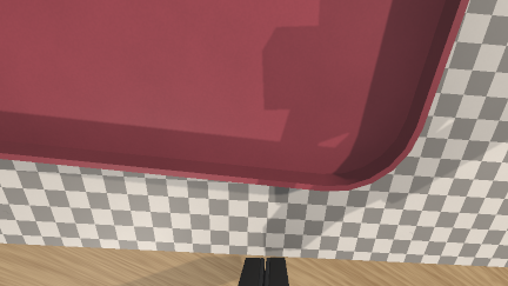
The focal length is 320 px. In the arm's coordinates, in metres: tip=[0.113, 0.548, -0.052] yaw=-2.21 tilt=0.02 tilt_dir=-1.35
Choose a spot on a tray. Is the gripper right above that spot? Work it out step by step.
Tray: at (215, 7)
Spot straight below the gripper: (266, 254)
Offset right in the image ≈ -0.011 m
Offset up in the image ≈ 0.109 m
Image right, in the arm's axes = (cos(yaw), sin(yaw)) = (cos(-2.21), sin(-2.21)) = (-0.597, -0.803)
Image up, in the arm's axes = (-sin(yaw), cos(yaw)) = (0.803, -0.597)
Move = offset right × image right + offset up × image up = -0.011 × (-0.597, -0.803) + 0.109 × (0.803, -0.597) = (0.094, -0.056) m
Target = tip + move = (0.113, 0.548) + (0.094, -0.056) = (0.207, 0.492) m
Distance to move = √(0.094² + (-0.056)²) = 0.109 m
Lined up (within 0.02 m)? 0.109 ≥ 0.02, so no
